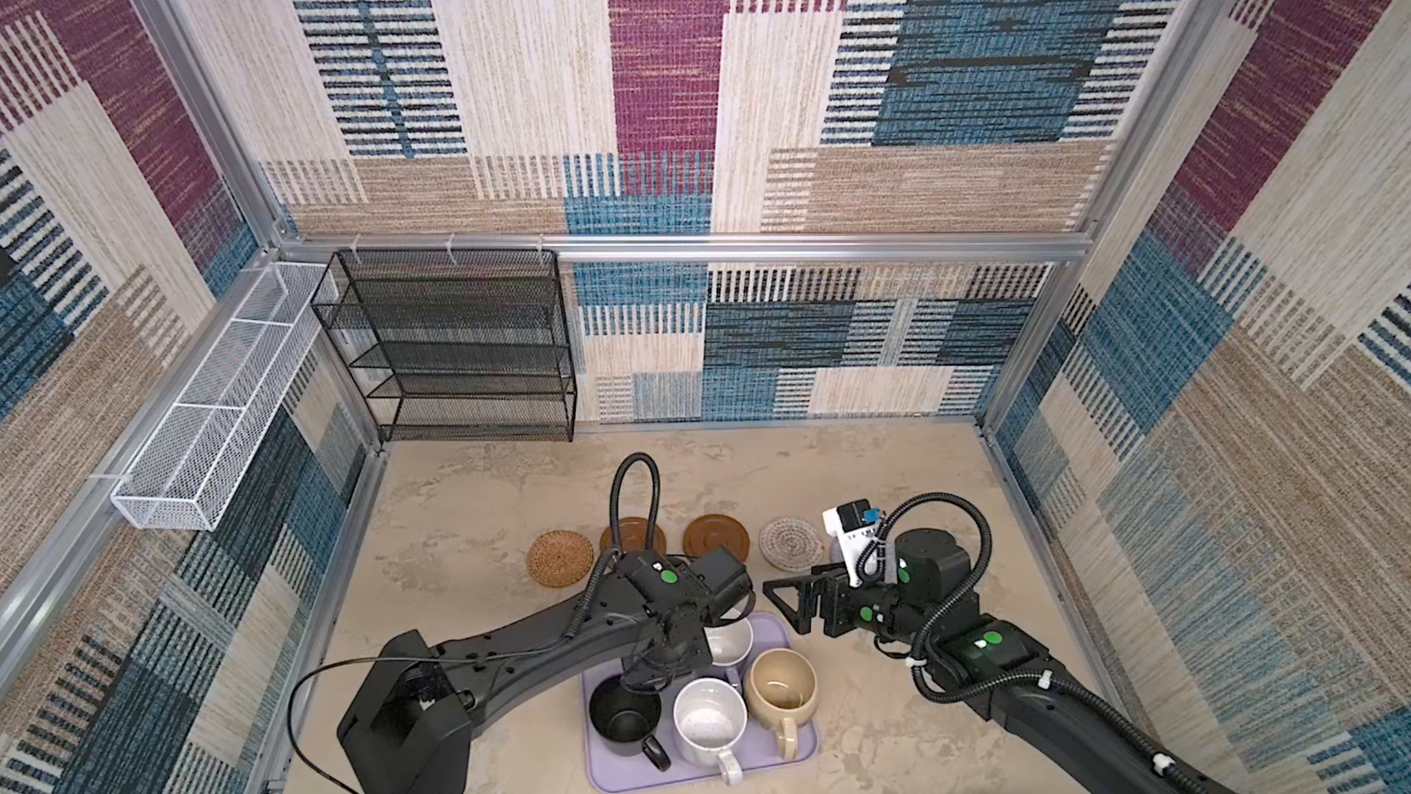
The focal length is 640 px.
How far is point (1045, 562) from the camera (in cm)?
108.7
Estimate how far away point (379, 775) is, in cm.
45.6
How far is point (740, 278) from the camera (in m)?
1.034
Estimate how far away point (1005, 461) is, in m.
1.223
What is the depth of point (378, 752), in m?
0.465
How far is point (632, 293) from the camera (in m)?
1.050
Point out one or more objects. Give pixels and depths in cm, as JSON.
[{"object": "white mug", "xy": [710, 715], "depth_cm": 86.6}, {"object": "black wire mesh shelf", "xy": [435, 340], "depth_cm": 111.1}, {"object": "white wire mesh basket", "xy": [200, 448], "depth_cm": 73.8}, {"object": "beige mug", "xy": [781, 684], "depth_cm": 89.3}]
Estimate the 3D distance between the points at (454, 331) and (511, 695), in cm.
78.6
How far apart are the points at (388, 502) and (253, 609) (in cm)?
28.8
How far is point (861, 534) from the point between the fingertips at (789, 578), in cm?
12.7
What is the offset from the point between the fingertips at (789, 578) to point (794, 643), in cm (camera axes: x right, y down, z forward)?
3.6, 11.3, 13.8
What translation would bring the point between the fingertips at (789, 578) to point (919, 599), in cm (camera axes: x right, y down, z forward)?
9.4, -0.4, -17.0
